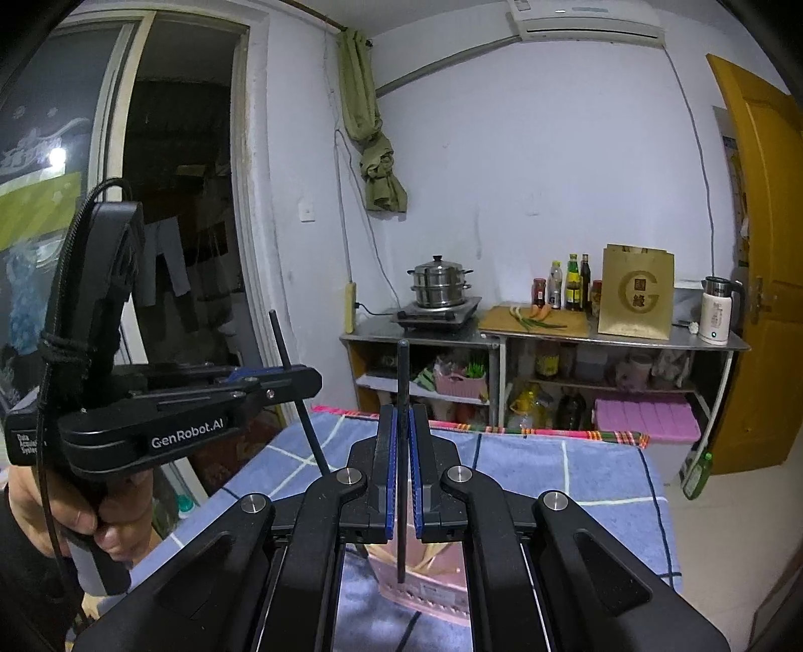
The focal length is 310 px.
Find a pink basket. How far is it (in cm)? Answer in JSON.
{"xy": [452, 385], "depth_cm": 129.6}
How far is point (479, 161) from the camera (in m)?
1.368
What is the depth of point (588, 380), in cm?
127.8
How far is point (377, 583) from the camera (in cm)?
30.6
